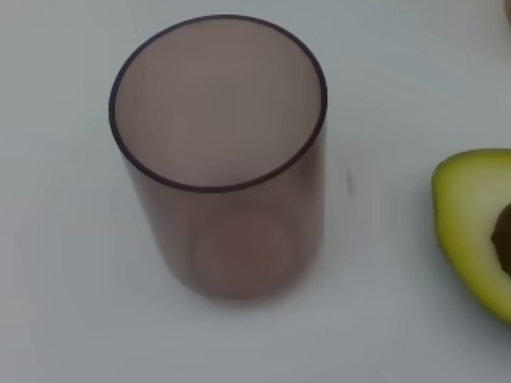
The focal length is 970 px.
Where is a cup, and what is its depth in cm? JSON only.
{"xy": [217, 102], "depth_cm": 37.2}
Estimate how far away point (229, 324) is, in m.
0.378
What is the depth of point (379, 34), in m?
0.457
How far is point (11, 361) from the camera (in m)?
0.375
